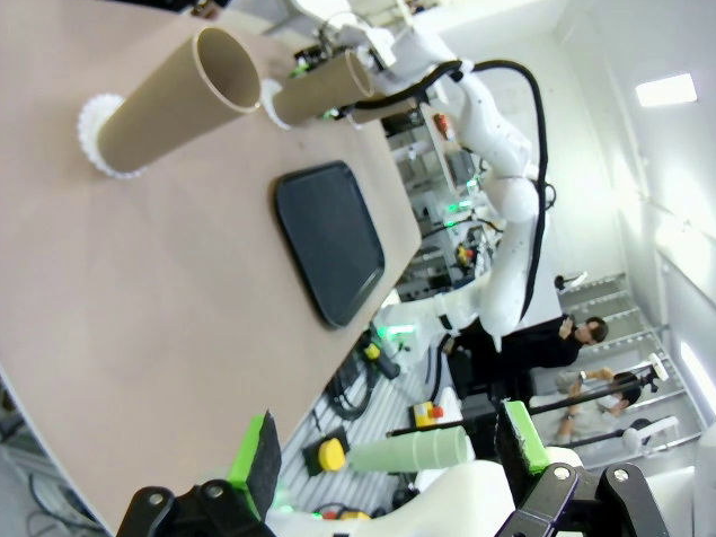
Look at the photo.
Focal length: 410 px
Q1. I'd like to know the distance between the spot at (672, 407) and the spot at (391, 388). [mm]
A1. 3072 mm.

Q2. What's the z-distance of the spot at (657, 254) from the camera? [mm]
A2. 3526 mm.

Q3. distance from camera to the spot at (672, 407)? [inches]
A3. 102.8 in.

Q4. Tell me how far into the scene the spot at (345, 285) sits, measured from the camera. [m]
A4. 0.733 m.

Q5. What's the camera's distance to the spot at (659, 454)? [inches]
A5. 91.2 in.

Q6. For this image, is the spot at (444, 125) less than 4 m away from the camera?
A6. Yes.

